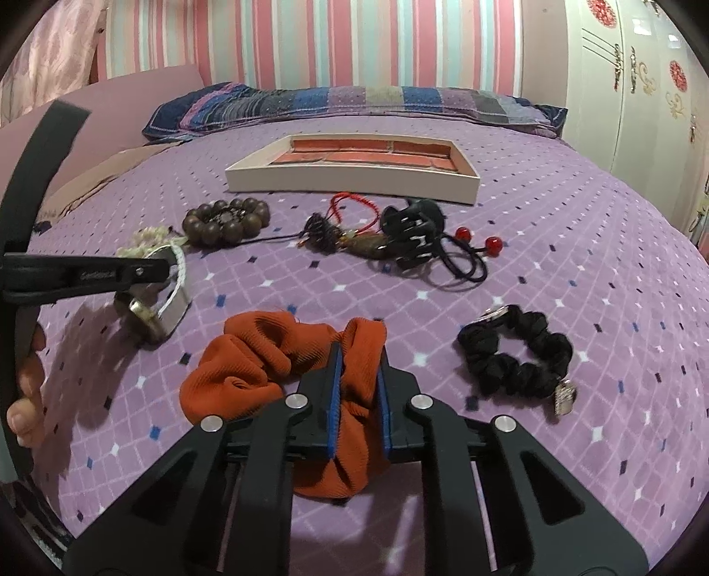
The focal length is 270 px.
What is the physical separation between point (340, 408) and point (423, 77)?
6.180ft

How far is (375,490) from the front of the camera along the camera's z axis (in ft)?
0.30

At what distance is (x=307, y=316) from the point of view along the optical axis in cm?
16.3

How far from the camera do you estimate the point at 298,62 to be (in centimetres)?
136.0

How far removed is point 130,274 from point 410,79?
6.064 ft

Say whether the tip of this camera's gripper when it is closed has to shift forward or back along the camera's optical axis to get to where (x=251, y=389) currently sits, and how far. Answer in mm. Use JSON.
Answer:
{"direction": "back", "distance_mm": 35}

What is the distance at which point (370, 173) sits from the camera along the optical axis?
30.1cm

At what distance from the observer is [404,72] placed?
1337mm

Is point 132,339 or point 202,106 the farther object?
point 202,106

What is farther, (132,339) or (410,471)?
(132,339)

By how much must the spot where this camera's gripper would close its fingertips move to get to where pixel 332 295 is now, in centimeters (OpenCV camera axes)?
(-1.5, -2.8, 4.8)

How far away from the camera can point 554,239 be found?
0.22 meters

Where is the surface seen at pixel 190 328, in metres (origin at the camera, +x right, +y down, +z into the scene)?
(-0.108, 0.031, 0.156)

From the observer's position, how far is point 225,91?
131.7 centimetres

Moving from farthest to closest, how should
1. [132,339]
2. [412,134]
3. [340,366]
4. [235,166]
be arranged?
[412,134] → [235,166] → [132,339] → [340,366]

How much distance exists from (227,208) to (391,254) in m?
0.18

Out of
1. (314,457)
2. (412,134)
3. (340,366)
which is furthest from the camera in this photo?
(412,134)

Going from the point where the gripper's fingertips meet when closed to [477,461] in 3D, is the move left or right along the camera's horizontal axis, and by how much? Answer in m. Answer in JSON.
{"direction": "right", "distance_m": 0.035}

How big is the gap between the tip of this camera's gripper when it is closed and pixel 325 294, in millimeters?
60

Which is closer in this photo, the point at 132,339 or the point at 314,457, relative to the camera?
the point at 314,457

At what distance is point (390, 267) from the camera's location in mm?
199

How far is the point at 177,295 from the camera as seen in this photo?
0.500ft

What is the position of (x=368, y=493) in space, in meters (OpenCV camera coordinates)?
(0.006, 0.089, 0.090)

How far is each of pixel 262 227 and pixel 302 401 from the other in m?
0.21

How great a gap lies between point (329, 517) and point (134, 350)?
164 millimetres

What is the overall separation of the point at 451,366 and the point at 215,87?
203.3 centimetres

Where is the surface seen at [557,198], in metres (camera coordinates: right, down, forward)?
(0.319, -0.131, 0.327)
